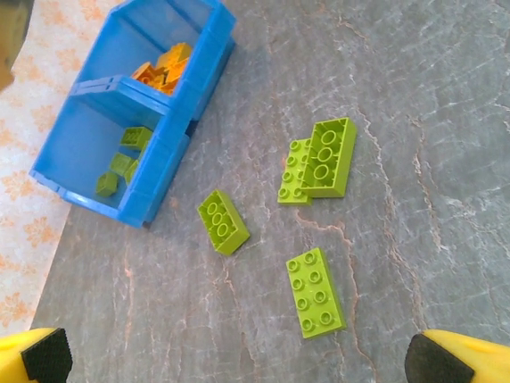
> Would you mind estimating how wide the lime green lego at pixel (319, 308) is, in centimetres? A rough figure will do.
Looks like 3 centimetres.
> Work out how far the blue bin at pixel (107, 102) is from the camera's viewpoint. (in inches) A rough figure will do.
Looks like 19 inches.
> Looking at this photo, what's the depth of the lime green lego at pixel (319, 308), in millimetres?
Depth: 258 millimetres.
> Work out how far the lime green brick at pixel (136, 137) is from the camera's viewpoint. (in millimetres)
538 millimetres, roughly.
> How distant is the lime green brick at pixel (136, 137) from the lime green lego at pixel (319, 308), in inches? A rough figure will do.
That's roughly 16 inches.
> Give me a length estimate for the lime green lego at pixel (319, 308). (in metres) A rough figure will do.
It comes to about 0.06 metres.
